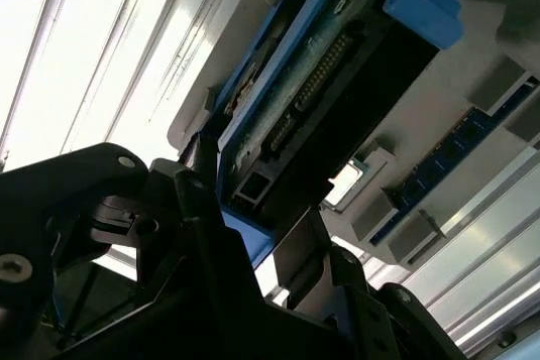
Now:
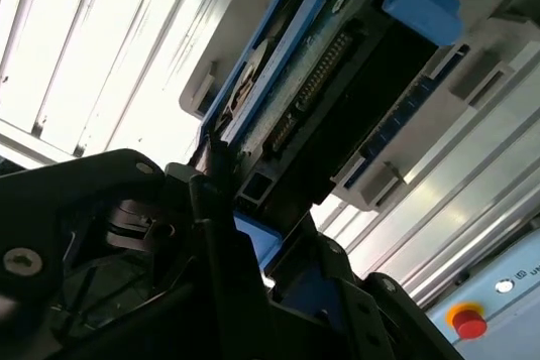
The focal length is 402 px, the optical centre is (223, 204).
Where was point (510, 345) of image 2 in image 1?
out of view
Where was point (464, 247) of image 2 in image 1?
[509, 303]
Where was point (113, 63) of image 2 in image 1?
[86, 89]
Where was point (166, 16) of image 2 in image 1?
[151, 33]
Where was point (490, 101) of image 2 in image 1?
out of view
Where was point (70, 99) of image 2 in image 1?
[35, 132]
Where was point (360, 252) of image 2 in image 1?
hidden
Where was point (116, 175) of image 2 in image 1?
on the gripper
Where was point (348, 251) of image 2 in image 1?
hidden
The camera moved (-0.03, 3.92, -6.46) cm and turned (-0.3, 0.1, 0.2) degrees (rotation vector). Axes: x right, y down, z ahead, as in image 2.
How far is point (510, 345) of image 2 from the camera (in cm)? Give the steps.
Same point in image 1: out of view, so can't triangulate
Depth by eye ≈ 43.8 cm
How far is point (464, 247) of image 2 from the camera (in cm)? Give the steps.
Same point in image 1: (509, 303)
Lens distortion: small
Without the rotation = (509, 303) rotated by (0.3, -0.1, -0.2) degrees = (508, 300)
Parallax in y = 300 − 247 = 53 px
Pixels from centre = 300 − 204 = 96 px
Depth = (focal length × move down − pixels from centre × move ahead) / parallax = (402 × 3.92 − 96 × (-6.46)) / 53 = (1575.84 − (-620.16)) / 53 = 2196 / 53 = 41.4 cm
